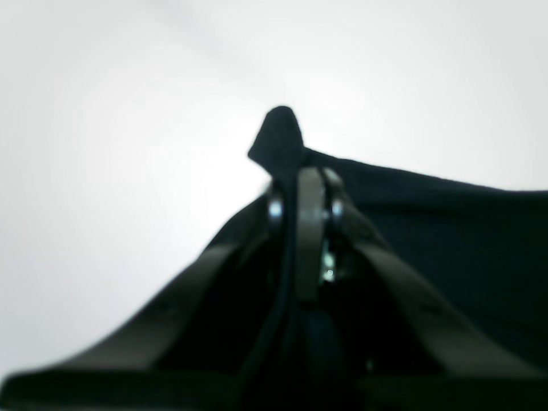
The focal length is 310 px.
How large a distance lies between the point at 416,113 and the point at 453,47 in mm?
37

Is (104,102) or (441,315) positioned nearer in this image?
(441,315)

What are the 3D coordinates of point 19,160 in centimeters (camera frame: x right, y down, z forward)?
(-13.3, -2.4, 17.2)

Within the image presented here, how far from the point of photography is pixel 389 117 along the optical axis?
0.162 m

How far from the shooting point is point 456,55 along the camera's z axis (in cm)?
15.3

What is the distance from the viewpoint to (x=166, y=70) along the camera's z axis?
0.556ft

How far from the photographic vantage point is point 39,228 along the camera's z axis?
171 mm

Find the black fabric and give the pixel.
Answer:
(280,134)

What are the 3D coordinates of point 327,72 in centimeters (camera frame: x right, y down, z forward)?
(2.9, -7.2, 16.5)

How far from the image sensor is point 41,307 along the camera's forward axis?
6.64 inches

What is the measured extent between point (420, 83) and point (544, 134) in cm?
6.9

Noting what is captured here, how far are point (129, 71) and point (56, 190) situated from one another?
74 mm

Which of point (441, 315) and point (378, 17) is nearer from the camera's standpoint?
point (441, 315)

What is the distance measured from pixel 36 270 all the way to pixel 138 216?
2.37 inches

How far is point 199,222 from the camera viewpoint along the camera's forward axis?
16.7 cm

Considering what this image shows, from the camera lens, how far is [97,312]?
16.6 centimetres

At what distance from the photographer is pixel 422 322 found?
0.057m

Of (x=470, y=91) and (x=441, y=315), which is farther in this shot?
(x=470, y=91)
